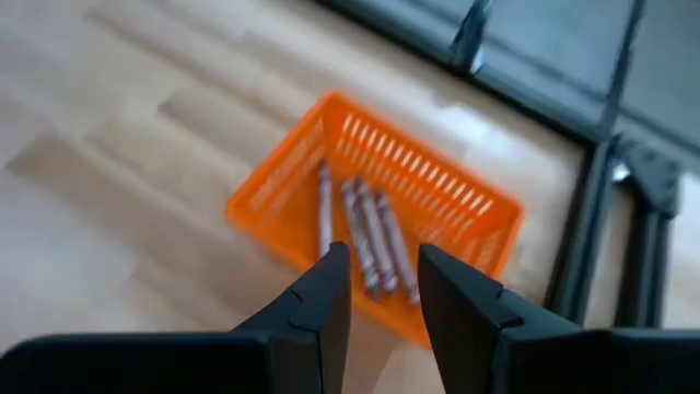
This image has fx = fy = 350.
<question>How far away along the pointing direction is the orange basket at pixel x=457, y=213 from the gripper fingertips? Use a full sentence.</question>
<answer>The along-axis distance from the fingertips to the orange basket at pixel x=457, y=213 works out to 14.3 centimetres.</answer>
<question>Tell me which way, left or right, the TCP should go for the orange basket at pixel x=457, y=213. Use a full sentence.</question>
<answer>To grasp the orange basket at pixel x=457, y=213, the jaws have to slide right.</answer>
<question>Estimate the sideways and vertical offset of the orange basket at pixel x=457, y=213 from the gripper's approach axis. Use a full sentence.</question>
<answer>The sideways and vertical offset from the gripper's axis to the orange basket at pixel x=457, y=213 is 6.3 centimetres right and 4.7 centimetres down.</answer>
